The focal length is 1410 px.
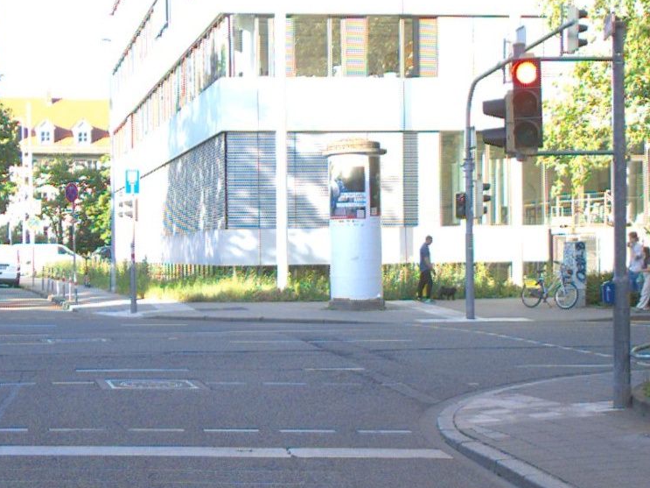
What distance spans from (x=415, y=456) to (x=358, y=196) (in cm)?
2530

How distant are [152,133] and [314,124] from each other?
25.2 m

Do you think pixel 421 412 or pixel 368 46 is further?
pixel 368 46

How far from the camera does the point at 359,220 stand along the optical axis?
120 feet

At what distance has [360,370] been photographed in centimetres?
1876

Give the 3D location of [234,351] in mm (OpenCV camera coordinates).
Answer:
(-1386, 1565, 21556)

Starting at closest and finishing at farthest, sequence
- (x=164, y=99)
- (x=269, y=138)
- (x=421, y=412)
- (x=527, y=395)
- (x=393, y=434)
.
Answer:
1. (x=393, y=434)
2. (x=421, y=412)
3. (x=527, y=395)
4. (x=269, y=138)
5. (x=164, y=99)

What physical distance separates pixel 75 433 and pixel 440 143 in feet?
123

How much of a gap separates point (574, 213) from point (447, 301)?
10865 mm

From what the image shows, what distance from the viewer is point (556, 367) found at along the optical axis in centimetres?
1912

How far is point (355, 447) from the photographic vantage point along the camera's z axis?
11.7 metres

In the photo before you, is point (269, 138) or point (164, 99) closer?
point (269, 138)

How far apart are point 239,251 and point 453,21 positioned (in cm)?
1053

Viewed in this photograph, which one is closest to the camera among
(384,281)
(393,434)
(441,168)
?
(393,434)

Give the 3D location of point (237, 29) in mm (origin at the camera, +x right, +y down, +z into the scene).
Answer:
(-3194, -7452, 51545)

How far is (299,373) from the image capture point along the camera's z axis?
59.3 feet

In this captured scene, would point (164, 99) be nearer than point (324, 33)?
No

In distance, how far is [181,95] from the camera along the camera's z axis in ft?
194

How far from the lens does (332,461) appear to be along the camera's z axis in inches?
432

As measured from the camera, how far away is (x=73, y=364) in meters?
18.9

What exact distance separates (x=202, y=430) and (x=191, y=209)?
43.5 meters

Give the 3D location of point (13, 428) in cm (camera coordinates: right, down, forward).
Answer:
(-278, 158, 1243)

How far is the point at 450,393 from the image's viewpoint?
16049 millimetres
